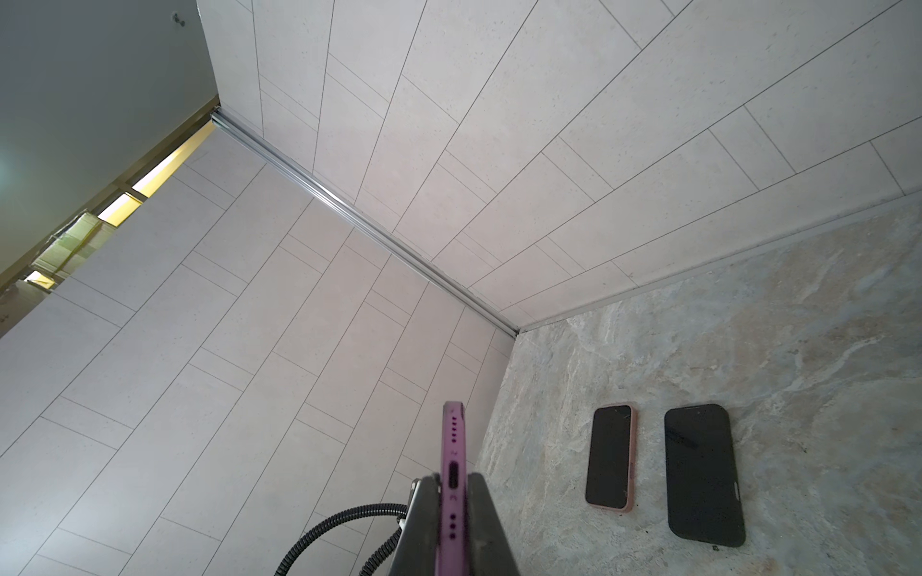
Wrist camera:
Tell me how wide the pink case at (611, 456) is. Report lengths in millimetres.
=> 69 millimetres
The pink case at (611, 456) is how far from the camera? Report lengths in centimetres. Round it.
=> 49 centimetres
